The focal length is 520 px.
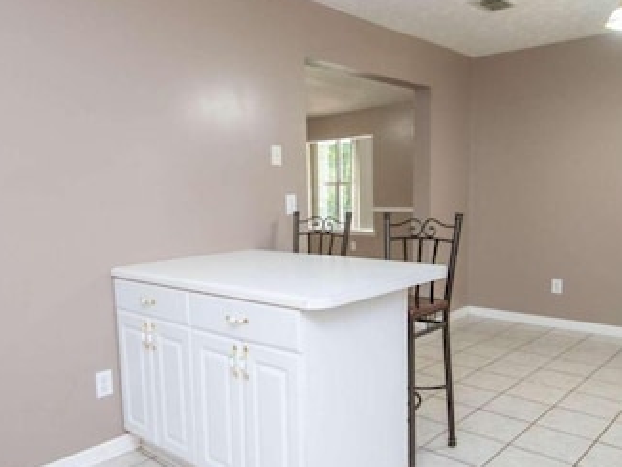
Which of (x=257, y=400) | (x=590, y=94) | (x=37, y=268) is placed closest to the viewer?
(x=257, y=400)

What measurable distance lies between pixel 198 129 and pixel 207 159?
0.54 ft

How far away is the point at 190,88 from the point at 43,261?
1101 mm

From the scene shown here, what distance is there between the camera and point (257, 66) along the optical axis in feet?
9.68

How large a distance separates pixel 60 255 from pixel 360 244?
18.2ft

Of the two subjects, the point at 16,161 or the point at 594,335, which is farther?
the point at 594,335

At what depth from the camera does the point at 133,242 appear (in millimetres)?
2476

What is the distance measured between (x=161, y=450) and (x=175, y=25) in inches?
79.9

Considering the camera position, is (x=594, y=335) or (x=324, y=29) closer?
(x=324, y=29)

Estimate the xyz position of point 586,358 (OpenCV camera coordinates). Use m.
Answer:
(1.97, 0.90, 3.72)

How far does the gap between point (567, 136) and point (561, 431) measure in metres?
2.68

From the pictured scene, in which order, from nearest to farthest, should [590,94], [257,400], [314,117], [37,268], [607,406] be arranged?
[257,400], [37,268], [607,406], [590,94], [314,117]

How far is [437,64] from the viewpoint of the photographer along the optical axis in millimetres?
4399

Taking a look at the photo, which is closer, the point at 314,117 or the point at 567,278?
the point at 567,278

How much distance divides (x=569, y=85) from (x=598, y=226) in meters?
1.20

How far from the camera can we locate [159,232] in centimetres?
257

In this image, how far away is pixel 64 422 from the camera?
228 centimetres

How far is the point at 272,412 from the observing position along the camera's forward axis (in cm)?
176

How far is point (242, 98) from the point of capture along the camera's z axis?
2.89 meters

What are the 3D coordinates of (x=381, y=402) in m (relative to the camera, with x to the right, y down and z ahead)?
(0.28, 0.66, 2.03)

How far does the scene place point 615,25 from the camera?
2684 millimetres

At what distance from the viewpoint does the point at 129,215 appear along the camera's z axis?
2.45 meters

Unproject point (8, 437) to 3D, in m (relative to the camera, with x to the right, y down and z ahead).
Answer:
(-1.24, 0.84, 2.11)
